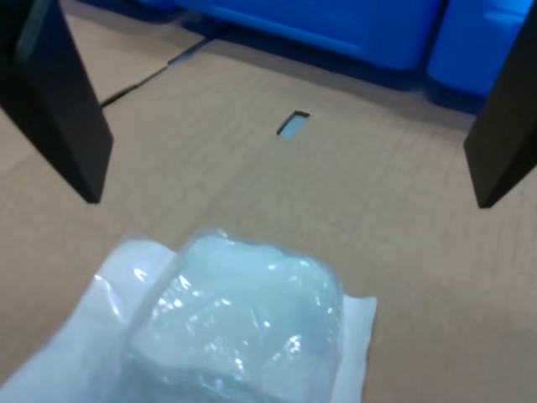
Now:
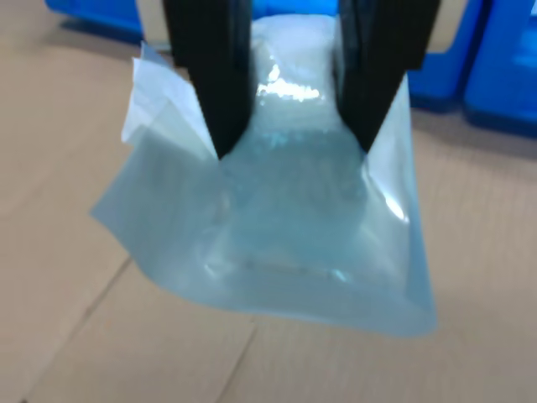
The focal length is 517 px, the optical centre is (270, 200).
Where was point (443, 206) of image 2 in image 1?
[396, 176]
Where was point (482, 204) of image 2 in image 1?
[442, 178]
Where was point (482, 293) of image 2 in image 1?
[438, 271]
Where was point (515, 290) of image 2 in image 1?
[480, 271]
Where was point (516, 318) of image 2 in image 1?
[480, 303]
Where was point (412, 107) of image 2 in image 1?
[369, 80]
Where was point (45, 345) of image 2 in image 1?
out of view
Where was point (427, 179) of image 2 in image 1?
[380, 148]
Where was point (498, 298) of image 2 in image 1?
[458, 278]
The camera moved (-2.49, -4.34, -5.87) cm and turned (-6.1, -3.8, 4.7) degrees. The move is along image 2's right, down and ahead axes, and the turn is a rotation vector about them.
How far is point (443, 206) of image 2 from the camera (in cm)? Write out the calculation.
Same point in image 1: (396, 176)
Lens distortion: small
With the camera's turn undone = (396, 176) rotated by (6.1, 3.8, -4.7) degrees = (430, 107)
Parallax in y = 107 - 206 = -99 px
Pixels from centre = 107 - 200 = -93 px
Depth = (focal length · move down - pixels from centre · move ahead) / parallax = (517 · (-4.34) - (-93) · (-5.87)) / (-99) = (-2243.78 - 545.91) / (-99) = -2789.69 / (-99) = 28.2 cm
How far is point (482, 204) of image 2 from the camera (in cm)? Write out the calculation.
Same point in image 1: (442, 178)
Lens distortion: small
With the camera's turn undone = (442, 178) rotated by (6.1, 3.8, -4.7) degrees = (479, 105)
Parallax in y = 105 - 204 = -99 px
Pixels from centre = 105 - 200 = -95 px
Depth = (focal length · move down - pixels from centre · move ahead) / parallax = (517 · (-4.34) - (-95) · (-5.87)) / (-99) = (-2243.78 - 557.65) / (-99) = -2801.43 / (-99) = 28.3 cm
